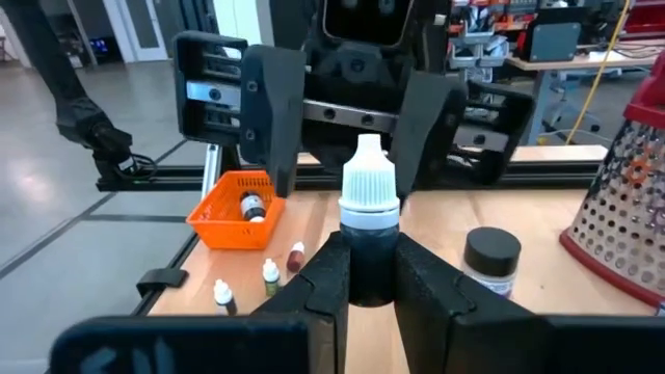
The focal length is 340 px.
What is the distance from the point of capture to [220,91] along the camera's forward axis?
0.179 meters

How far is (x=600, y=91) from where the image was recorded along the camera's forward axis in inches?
142.03

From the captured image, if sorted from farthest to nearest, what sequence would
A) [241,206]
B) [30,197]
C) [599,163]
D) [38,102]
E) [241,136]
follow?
1. [38,102]
2. [30,197]
3. [599,163]
4. [241,206]
5. [241,136]

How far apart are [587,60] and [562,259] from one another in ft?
6.226

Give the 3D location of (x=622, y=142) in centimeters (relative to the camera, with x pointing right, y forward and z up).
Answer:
(31.5, 36.3, 5.0)

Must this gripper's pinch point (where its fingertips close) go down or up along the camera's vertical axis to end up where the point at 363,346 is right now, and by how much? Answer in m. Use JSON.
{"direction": "down", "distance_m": 0.140}

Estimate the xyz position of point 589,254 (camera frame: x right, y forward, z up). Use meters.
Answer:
(0.312, 0.407, -0.080)

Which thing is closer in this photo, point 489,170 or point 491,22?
point 489,170

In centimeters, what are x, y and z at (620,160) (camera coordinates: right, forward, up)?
(31.3, 36.3, 3.1)

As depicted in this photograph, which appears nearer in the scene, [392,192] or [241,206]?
[392,192]

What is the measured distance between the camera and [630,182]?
1.167 feet

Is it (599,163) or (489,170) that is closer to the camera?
(489,170)

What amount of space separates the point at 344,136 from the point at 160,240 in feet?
6.828

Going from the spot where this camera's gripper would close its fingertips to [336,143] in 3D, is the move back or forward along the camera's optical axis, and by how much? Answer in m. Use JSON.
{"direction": "forward", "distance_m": 0.086}

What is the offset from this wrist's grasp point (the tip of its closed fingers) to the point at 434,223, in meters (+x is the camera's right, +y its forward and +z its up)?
(0.141, 0.398, -0.034)

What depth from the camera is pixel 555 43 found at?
5.624 feet

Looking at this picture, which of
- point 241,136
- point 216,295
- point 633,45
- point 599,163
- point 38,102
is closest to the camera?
point 241,136

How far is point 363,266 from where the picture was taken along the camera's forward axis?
94mm

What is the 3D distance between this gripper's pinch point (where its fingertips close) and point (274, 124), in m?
0.064

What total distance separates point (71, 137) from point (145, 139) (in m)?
3.012

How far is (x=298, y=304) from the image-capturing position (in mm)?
61

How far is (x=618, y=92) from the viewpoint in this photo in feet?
11.696

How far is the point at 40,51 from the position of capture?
20.68 inches

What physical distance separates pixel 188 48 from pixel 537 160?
0.647 meters

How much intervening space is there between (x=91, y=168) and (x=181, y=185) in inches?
115.47

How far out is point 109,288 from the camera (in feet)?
5.385

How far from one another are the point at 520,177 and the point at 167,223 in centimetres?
208.7
